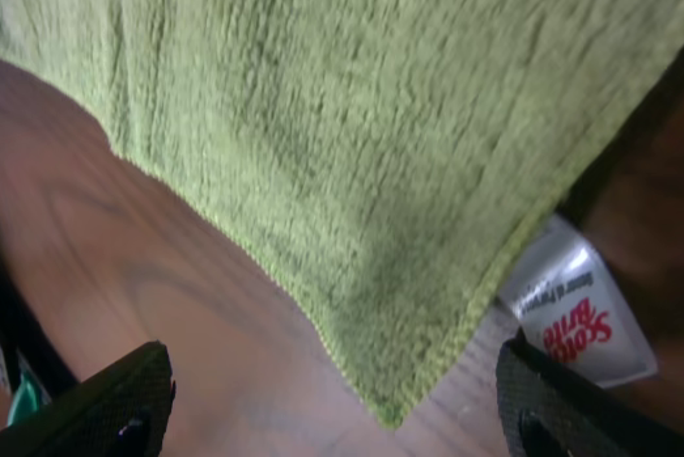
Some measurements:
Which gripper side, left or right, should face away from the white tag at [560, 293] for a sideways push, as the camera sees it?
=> left
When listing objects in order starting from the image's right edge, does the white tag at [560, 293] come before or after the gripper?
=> before
